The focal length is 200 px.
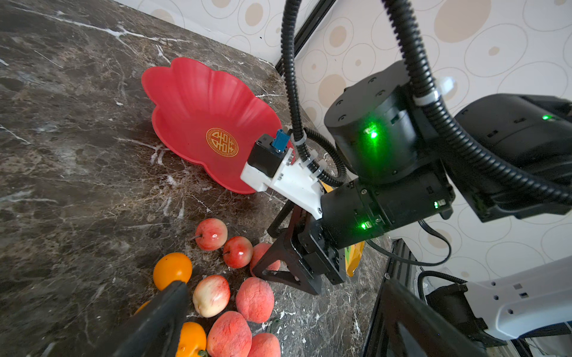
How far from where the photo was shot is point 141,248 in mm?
203

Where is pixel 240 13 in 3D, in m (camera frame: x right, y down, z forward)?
(-0.117, -0.422, 0.548)

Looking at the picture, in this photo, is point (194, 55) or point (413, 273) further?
point (413, 273)

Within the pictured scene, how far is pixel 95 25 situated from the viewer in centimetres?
31.1

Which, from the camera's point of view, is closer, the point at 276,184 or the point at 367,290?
the point at 276,184

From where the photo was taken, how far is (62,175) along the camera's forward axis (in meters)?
0.193

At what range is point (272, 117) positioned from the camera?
41.7 cm

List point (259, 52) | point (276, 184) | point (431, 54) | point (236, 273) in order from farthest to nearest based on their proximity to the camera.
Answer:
point (259, 52), point (431, 54), point (236, 273), point (276, 184)

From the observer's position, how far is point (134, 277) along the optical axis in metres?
0.187

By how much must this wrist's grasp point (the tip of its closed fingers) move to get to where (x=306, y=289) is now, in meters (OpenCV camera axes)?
(0.023, 0.056, 0.109)

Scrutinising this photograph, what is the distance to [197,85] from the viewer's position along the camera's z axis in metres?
0.346

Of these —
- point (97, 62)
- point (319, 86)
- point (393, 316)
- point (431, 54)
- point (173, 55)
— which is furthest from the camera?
point (319, 86)

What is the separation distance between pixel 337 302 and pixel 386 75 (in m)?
0.329

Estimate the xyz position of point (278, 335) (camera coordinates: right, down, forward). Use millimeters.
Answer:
(-5, 182, 246)

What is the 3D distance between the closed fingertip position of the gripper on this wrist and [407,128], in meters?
0.121

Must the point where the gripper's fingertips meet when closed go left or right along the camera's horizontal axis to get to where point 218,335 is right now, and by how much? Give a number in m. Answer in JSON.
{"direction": "left", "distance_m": 0.057}

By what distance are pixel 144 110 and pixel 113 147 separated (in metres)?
0.079

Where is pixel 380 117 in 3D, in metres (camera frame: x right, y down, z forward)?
(0.061, -0.036, 0.125)

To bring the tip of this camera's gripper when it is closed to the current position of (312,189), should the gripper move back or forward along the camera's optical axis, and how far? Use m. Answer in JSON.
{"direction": "forward", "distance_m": 0.109}

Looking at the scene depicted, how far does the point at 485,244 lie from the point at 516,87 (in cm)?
38.2

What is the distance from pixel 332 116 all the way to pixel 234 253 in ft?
0.580

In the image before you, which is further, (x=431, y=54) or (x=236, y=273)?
(x=431, y=54)

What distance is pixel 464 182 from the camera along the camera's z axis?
0.142 metres

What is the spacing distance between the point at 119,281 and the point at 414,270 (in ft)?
2.308

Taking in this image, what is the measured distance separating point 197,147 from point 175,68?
11.6 cm

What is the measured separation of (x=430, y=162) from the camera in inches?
5.91

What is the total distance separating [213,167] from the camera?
1.021ft
